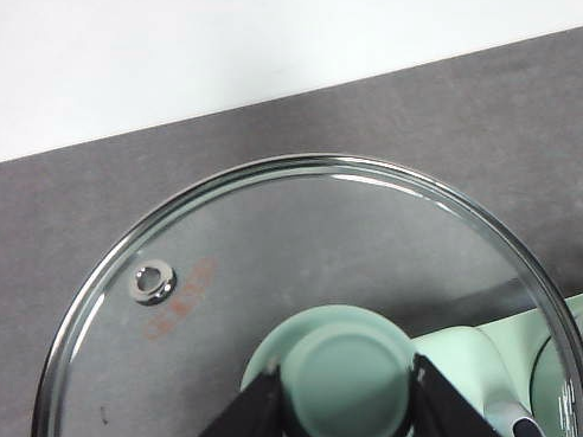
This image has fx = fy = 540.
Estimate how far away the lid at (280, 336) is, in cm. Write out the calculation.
True span ≈ 14.9 cm
Endpoints: (52, 346), (573, 324)
Span in pixels = √((573 − 52)² + (346 − 324)²) = 521 px
Depth = focal length × true span / span in pixels = 540 × 14.9 / 521 = 15.4 cm
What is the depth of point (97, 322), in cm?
15.2
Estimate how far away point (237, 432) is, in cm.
8.9
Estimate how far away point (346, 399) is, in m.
0.108
